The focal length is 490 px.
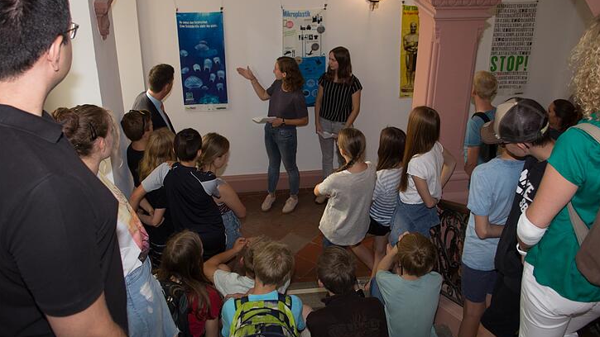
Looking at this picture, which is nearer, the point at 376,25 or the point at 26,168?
the point at 26,168

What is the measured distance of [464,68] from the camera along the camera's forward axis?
4.54 metres

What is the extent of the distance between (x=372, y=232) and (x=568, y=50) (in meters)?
4.55

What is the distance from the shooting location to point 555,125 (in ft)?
14.1

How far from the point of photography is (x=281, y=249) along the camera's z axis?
2.75 m

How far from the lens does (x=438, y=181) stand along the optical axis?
363 centimetres

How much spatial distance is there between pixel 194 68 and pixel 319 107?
1.62 metres

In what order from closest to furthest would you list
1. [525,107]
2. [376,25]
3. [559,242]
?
[559,242]
[525,107]
[376,25]

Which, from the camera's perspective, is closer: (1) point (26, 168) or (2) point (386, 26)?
(1) point (26, 168)

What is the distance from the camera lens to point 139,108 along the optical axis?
458 cm

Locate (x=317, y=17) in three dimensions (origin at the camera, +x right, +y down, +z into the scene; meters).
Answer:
(0.22, -1.90, 6.10)

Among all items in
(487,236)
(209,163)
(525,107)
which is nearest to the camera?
(525,107)

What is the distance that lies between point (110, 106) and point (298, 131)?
3338 mm

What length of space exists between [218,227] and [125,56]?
124 inches

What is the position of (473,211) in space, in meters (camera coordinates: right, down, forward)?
(1.01, 0.25, 2.82)

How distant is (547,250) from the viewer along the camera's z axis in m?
1.96

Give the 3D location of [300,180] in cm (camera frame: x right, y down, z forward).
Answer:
(1, 17, 668)

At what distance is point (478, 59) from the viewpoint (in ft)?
21.8

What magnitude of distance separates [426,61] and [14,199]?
4.19 meters

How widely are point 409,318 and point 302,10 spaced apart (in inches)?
171

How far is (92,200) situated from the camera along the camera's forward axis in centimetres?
116

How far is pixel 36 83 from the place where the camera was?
1.16 metres

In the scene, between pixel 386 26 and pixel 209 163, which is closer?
pixel 209 163
